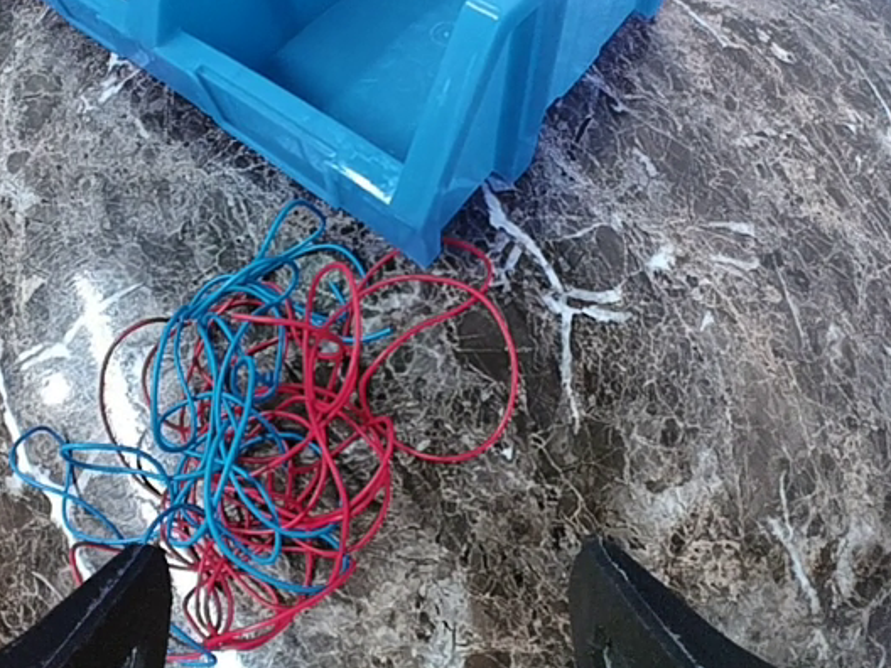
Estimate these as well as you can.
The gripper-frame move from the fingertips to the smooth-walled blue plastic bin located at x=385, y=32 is 0.8 cm to the right, 8.5 cm up and 23.4 cm forward.
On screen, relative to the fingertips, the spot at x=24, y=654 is lower.
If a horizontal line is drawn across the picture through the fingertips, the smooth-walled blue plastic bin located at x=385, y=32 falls above it.
